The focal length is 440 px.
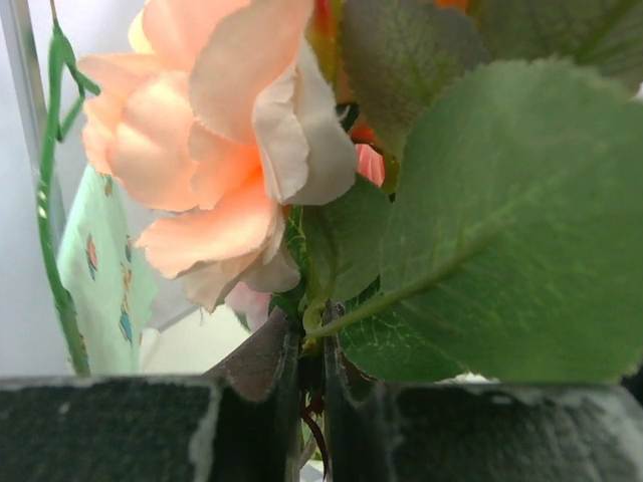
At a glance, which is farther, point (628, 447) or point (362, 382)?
point (362, 382)

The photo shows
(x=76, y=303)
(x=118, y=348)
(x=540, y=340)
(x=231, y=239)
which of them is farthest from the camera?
(x=118, y=348)

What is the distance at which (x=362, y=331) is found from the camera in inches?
3.92

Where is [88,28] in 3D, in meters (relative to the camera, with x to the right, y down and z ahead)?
(-0.295, -0.270, 0.546)

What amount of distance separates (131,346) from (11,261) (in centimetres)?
21.7

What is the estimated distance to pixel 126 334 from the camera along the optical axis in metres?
0.45

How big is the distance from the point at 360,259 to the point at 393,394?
70mm

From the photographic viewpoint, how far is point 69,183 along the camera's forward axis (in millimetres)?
585

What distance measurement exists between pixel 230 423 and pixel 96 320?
353 millimetres

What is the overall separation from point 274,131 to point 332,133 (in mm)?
11

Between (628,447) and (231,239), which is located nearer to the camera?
(628,447)

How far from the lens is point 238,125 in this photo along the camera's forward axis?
81 mm

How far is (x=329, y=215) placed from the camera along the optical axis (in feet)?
0.32

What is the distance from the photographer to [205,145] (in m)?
0.08

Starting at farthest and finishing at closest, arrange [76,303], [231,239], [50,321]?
1. [50,321]
2. [76,303]
3. [231,239]

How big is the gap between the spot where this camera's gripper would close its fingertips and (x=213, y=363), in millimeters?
590

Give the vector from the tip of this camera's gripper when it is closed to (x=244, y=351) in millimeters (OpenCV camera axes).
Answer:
(-13, 4, -60)

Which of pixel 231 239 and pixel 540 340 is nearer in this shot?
pixel 540 340

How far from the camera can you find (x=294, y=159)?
0.260 feet

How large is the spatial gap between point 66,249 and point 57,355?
420mm

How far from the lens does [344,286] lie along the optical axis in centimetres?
10.6

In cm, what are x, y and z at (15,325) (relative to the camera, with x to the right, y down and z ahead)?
(-40.3, 11.2, 56.3)

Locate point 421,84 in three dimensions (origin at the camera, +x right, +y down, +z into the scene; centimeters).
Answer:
(1.9, -2.9, 8.2)

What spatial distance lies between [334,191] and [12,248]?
1.952 feet

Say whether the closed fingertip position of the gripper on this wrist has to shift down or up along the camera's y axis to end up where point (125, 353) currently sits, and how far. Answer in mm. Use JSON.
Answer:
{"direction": "down", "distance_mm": 96}

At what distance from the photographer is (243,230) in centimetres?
8.3

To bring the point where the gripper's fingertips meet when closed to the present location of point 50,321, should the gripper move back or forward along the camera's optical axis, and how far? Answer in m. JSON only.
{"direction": "forward", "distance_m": 0.455}
